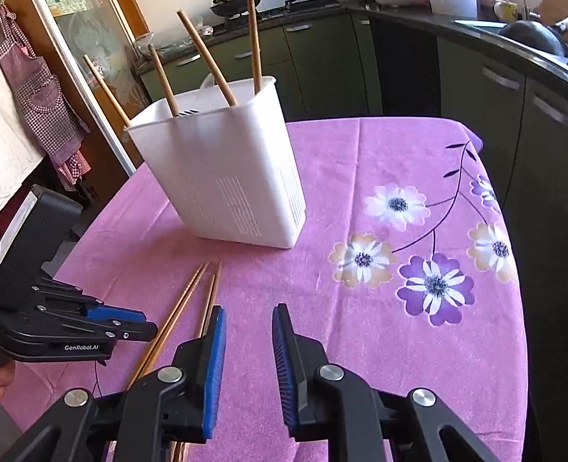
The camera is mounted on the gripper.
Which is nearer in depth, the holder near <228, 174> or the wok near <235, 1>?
the holder
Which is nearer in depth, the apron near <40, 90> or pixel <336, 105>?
the apron near <40, 90>
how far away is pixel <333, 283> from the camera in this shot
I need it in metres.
around 0.268 metres
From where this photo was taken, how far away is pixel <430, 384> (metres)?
around 0.185 metres
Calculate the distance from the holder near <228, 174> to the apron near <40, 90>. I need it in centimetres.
around 130.9 centimetres
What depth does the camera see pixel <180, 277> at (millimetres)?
around 317 millimetres
